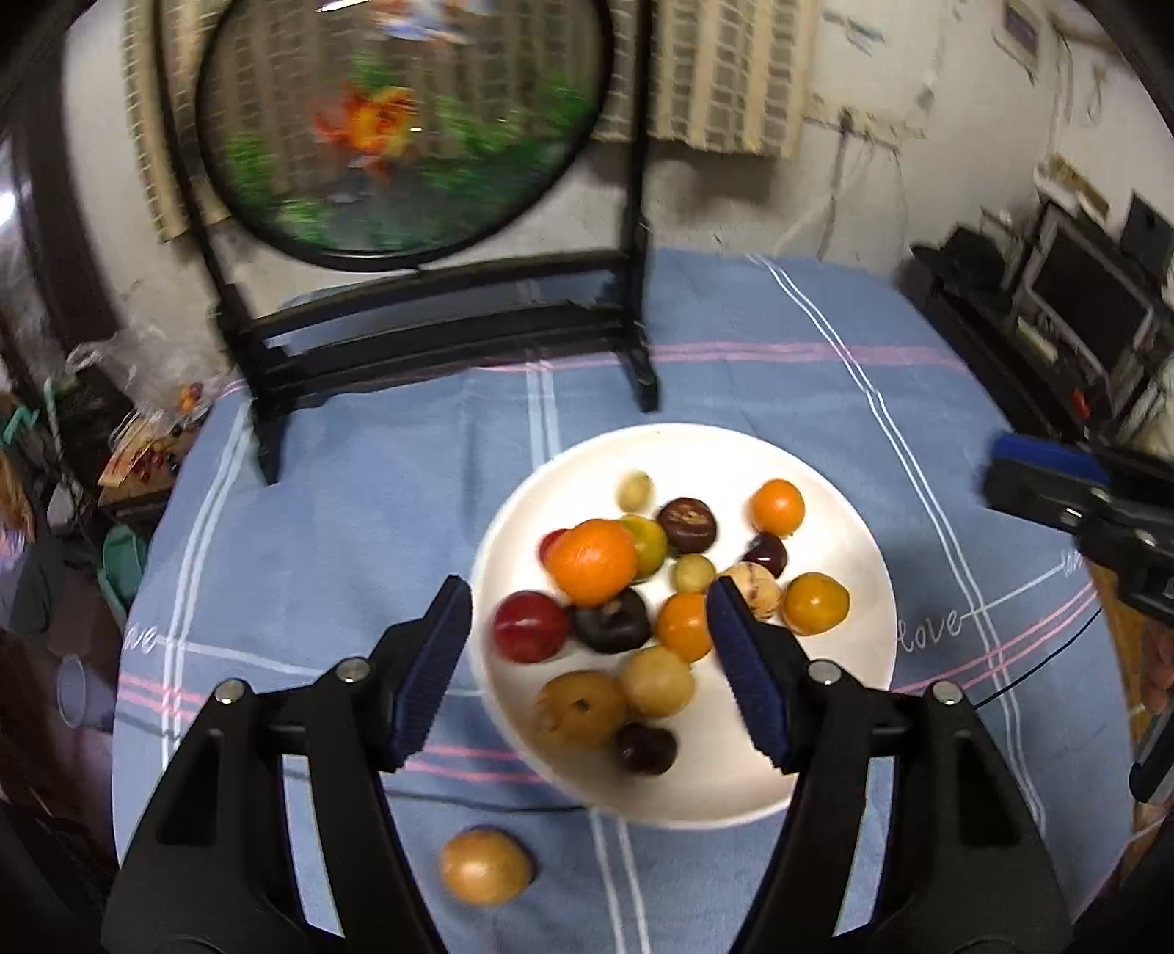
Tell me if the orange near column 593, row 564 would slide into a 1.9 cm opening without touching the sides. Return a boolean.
False

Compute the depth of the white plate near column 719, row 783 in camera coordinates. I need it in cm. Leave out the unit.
18.7

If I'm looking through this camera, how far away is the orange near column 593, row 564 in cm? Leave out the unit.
21.4

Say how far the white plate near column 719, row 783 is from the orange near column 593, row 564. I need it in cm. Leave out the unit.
14.0

